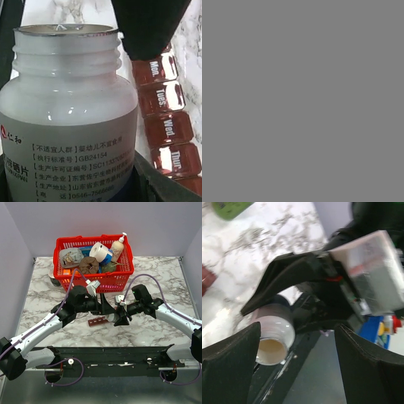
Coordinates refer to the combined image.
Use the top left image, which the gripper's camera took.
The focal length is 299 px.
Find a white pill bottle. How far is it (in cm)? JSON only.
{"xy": [68, 100], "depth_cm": 8.9}
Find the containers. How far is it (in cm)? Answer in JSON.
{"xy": [168, 124], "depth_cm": 25.9}
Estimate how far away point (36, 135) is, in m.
0.089
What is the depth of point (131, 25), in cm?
9.6
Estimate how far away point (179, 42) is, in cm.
30.4
